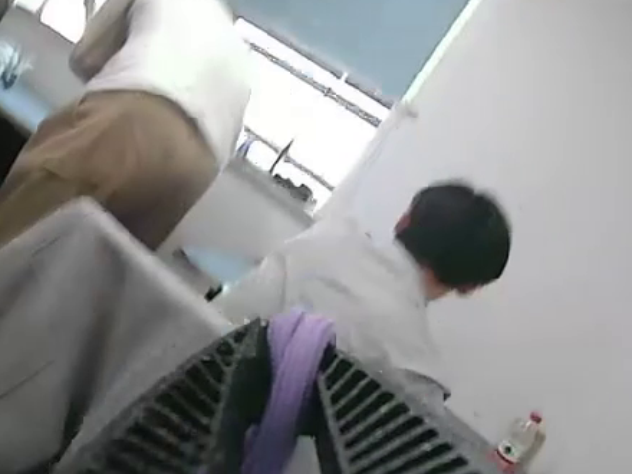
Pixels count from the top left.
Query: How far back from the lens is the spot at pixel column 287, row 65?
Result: approx. 2.400 metres
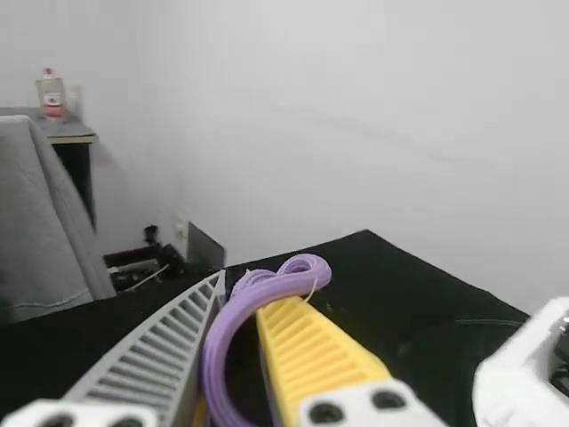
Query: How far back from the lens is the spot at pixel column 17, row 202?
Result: approx. 0.664 metres
